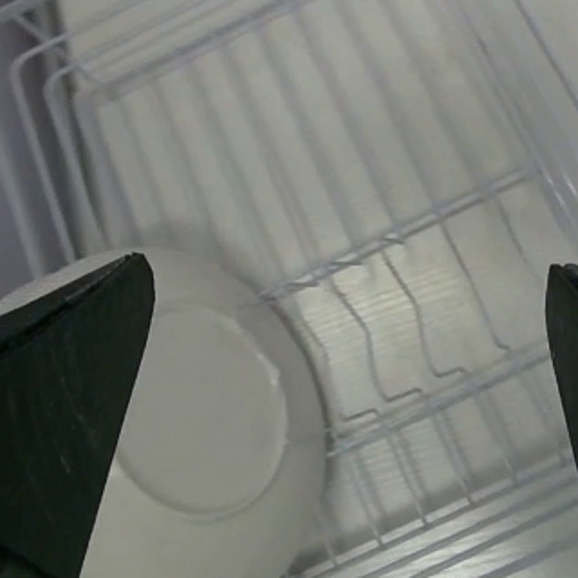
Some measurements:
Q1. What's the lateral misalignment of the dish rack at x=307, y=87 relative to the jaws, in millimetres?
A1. left: 47 millimetres

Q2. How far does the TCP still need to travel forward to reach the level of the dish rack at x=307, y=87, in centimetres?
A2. 30 centimetres

